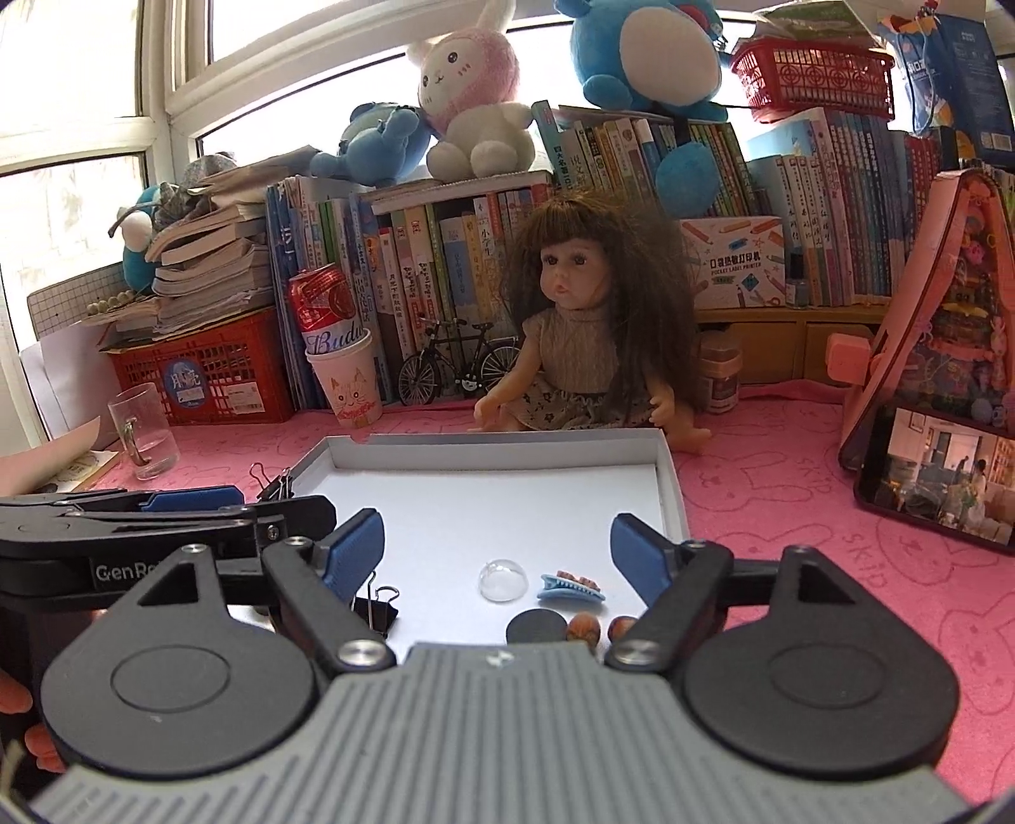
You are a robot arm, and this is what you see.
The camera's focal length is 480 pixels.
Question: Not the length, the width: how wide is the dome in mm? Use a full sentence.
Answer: The real width of the dome is roughly 31 mm.

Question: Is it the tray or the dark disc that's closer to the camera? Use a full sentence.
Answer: The tray and the dark disc differ in depth, and the closer of them is the dark disc.

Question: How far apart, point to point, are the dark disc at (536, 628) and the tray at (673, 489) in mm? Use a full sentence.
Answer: The distance of the dark disc from the tray is about 126 mm.

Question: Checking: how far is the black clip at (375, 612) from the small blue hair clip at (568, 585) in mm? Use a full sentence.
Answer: The Euclidean distance from the black clip at (375, 612) to the small blue hair clip at (568, 585) measures 111 mm.

